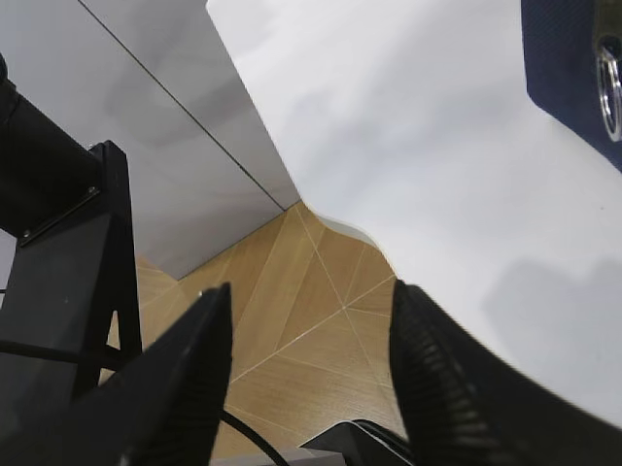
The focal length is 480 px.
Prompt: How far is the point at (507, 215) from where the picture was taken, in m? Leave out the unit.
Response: 0.230

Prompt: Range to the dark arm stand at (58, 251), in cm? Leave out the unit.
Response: 41.8

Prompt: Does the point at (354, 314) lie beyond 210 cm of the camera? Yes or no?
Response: No.

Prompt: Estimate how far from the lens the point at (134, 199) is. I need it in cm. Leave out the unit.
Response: 135.2

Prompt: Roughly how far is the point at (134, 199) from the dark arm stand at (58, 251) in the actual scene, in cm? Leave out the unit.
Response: 97.9

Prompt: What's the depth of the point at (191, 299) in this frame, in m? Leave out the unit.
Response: 1.532

